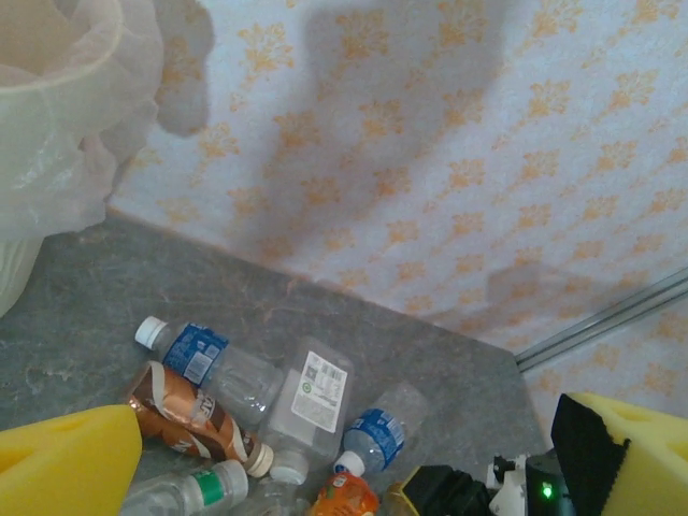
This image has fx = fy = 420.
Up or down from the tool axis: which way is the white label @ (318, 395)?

Down

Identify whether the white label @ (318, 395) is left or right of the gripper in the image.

Left

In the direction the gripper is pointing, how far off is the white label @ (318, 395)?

31.0 cm

